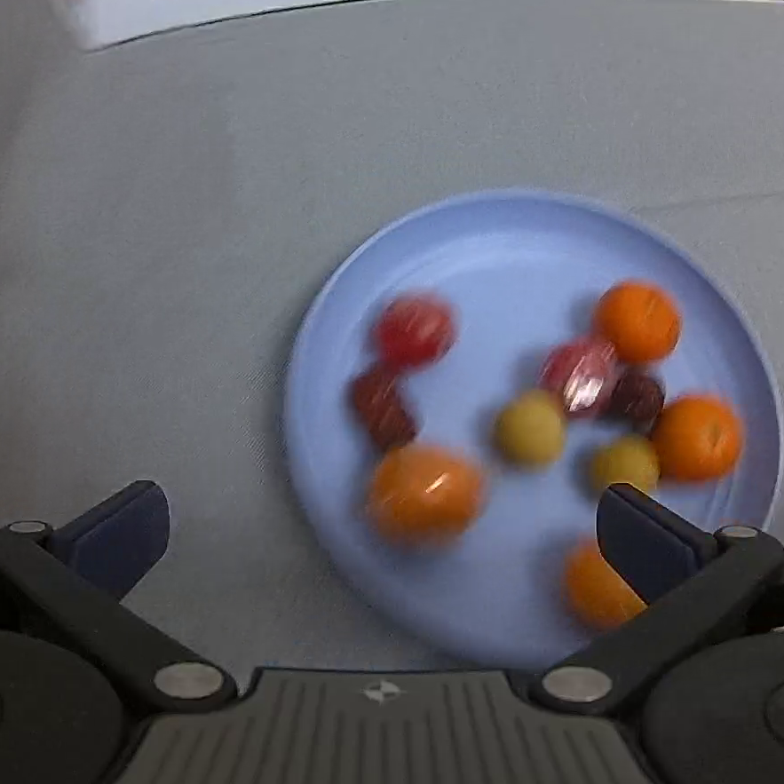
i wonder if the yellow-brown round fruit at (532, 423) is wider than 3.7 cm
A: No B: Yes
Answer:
A: No
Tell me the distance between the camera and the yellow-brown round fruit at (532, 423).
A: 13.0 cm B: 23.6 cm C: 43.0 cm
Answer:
B: 23.6 cm
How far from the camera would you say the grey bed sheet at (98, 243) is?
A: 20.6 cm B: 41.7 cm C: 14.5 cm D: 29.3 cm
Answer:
D: 29.3 cm
